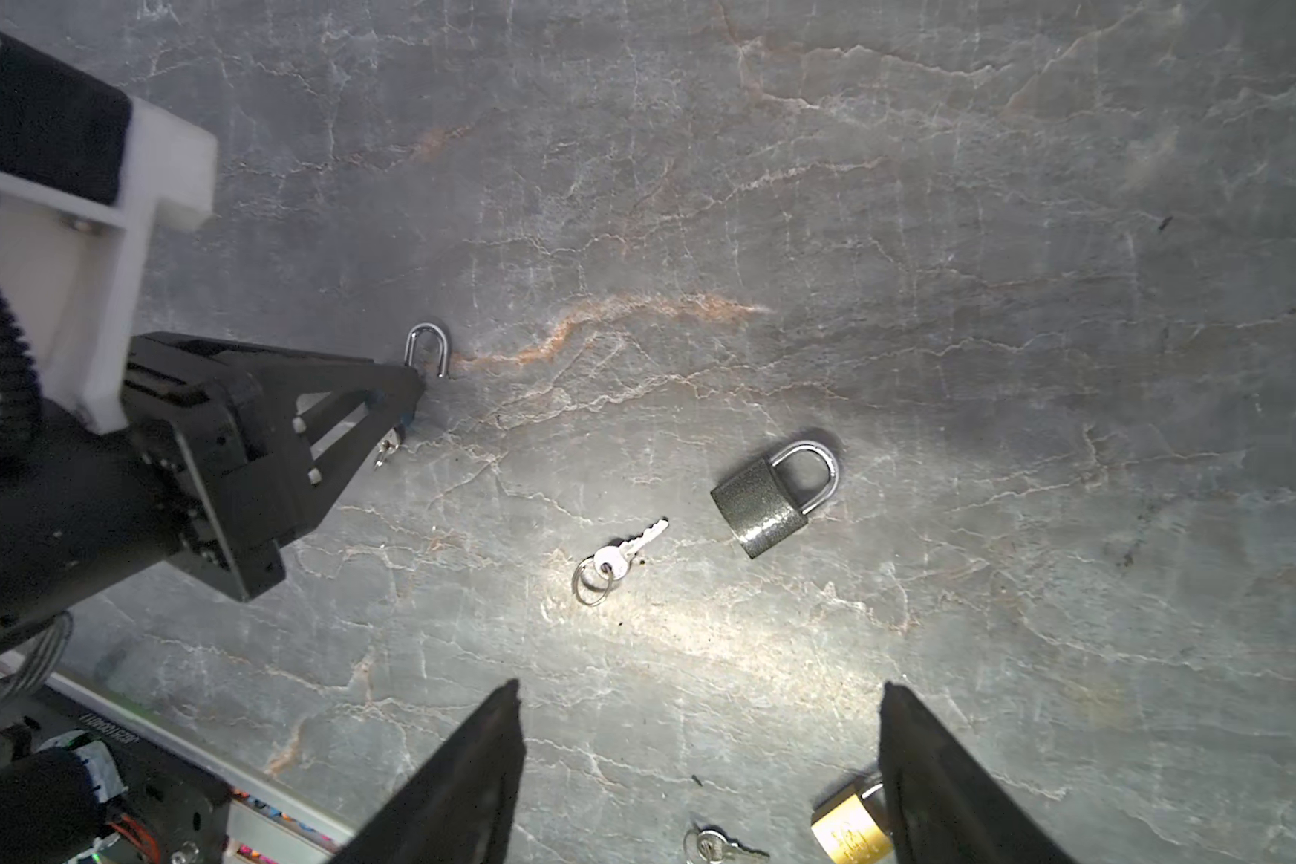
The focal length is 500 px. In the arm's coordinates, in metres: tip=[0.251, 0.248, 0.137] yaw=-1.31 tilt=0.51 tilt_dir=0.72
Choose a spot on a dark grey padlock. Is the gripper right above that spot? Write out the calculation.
Dark grey padlock: pixel (753, 499)
Spot straight below the gripper: (761, 556)
Offset right in the picture ≈ -0.002 m
Offset up in the picture ≈ 0.022 m
Picture right, in the arm's axes = (cos(yaw), sin(yaw)) = (cos(-1.31), sin(-1.31)) = (0.258, -0.966)
Picture up, in the arm's axes = (-sin(yaw), cos(yaw)) = (0.966, 0.258)
Move = offset right × picture right + offset up × picture up = -0.002 × (0.258, -0.966) + 0.022 × (0.966, 0.258) = (0.021, 0.008) m
Goal = tip + move = (0.251, 0.248) + (0.021, 0.008) = (0.272, 0.256) m
Length of the move = √(0.021² + 0.008²) = 0.022 m
Lined up (within 0.02 m)? 0.022 ≥ 0.02, so no
